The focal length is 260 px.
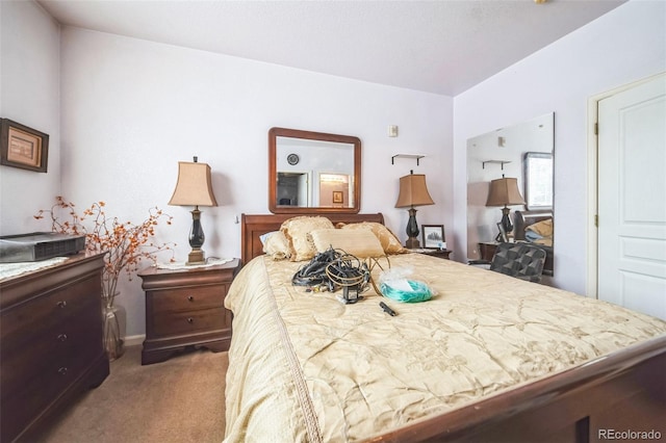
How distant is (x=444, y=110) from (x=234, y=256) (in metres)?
3.04

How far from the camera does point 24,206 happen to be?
1.75 meters

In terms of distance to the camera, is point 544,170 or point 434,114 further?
point 434,114

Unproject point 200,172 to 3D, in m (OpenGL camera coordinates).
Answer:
(-1.08, 0.40, -2.16)

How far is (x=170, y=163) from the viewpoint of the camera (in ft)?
7.63

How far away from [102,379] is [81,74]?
90.8 inches

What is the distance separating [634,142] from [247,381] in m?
2.76

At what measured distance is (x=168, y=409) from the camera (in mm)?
1503

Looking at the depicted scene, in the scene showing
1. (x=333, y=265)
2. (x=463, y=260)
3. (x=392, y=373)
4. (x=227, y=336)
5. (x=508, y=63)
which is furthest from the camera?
(x=463, y=260)

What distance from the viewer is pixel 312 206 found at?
2734mm

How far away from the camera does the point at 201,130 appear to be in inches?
94.5

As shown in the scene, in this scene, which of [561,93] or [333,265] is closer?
[333,265]

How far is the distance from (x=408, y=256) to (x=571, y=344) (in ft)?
5.15

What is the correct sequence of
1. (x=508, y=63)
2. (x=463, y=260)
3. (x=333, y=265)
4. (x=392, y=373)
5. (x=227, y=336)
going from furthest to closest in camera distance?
(x=463, y=260)
(x=508, y=63)
(x=227, y=336)
(x=333, y=265)
(x=392, y=373)

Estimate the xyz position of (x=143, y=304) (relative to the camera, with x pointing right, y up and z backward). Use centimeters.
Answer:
(-165, -72, -229)

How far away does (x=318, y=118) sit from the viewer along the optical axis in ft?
9.11

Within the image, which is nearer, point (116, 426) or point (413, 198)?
point (116, 426)

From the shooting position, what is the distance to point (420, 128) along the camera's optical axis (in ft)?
10.6

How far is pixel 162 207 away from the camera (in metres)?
2.31

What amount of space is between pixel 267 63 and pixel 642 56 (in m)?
2.88

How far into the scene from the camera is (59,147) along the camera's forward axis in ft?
6.82

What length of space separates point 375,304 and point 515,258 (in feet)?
6.65

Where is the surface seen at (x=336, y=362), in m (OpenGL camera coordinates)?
(0.01, -0.35, -0.65)
